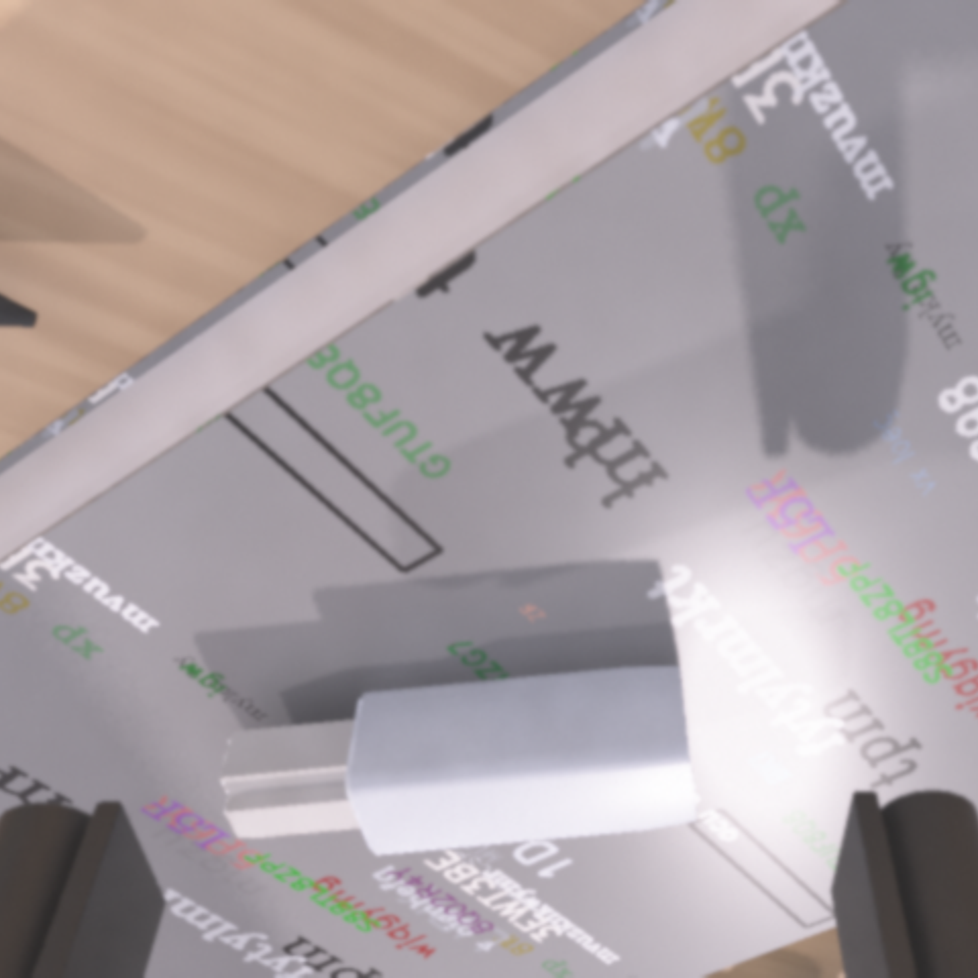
Operator: The book, left or right of the fingertips, and how much?
Robot: 11 mm to the right.
Operator: Which direction and how far sideways to align the fingertips with the plug?
Robot: 4 mm to the left.
Operator: In the direction the fingers point, how far is the plug ahead of the jaws?
Robot: 15 mm.
Operator: How much more must the gripper move forward for its fingers to be level with the book?
Robot: 28 mm.
Operator: Looking at the image, is the spot at column 66, row 538 situated on the gripper's left or right?
Robot: Left.
Operator: The gripper needs to line up with the spot at column 822, row 728; what side-to-side move does that take?
Robot: 38 mm to the right.
